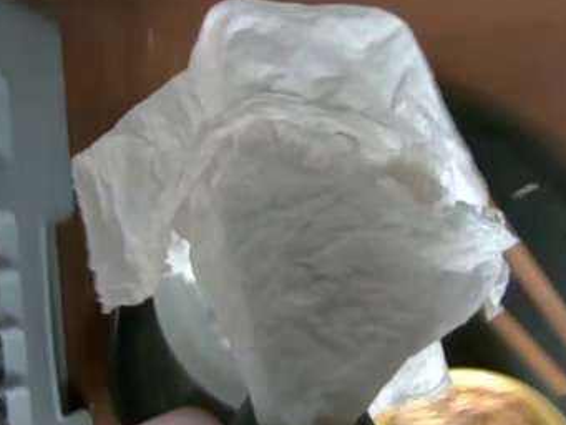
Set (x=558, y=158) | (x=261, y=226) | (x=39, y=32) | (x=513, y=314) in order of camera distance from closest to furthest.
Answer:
(x=261, y=226)
(x=558, y=158)
(x=513, y=314)
(x=39, y=32)

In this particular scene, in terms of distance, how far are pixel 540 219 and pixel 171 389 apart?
0.281 m

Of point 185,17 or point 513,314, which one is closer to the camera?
point 513,314

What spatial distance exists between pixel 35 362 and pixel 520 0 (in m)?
0.408

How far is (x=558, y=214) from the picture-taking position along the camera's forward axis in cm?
32.5

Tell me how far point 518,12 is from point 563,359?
0.722ft

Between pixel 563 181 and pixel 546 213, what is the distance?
0.85 inches

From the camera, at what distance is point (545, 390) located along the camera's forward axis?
329 mm

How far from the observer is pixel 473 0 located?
34.4 cm

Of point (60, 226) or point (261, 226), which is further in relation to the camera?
point (60, 226)

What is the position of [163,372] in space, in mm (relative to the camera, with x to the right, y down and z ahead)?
(-87, 117, 407)

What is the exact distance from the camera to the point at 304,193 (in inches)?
4.21

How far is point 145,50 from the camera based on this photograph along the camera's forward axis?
41.8cm

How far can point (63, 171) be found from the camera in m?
0.427

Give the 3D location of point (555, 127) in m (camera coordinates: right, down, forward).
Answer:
(0.172, -0.054, 0.331)

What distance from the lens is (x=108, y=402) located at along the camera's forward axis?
42.6 centimetres

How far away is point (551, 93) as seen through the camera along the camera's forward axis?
1.087 ft

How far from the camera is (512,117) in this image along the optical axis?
1.046ft

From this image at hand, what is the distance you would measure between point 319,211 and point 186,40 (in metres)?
0.339

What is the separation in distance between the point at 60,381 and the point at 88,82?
0.230m

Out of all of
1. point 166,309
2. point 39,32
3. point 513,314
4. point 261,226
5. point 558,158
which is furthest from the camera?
point 39,32

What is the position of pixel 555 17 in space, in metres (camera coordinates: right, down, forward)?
(0.174, -0.125, 0.330)

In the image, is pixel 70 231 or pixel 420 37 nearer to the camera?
pixel 420 37
